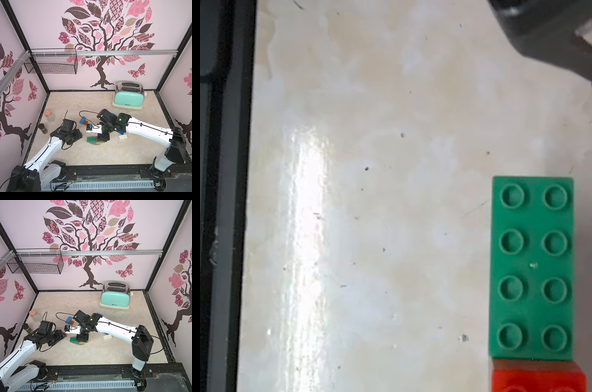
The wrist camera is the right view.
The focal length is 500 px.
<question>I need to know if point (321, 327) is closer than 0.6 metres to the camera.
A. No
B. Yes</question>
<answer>B</answer>
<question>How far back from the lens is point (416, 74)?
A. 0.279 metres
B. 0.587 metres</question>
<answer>A</answer>
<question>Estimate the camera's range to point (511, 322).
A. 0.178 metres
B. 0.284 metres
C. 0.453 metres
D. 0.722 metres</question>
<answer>A</answer>
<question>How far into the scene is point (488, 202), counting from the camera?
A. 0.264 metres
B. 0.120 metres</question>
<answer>A</answer>
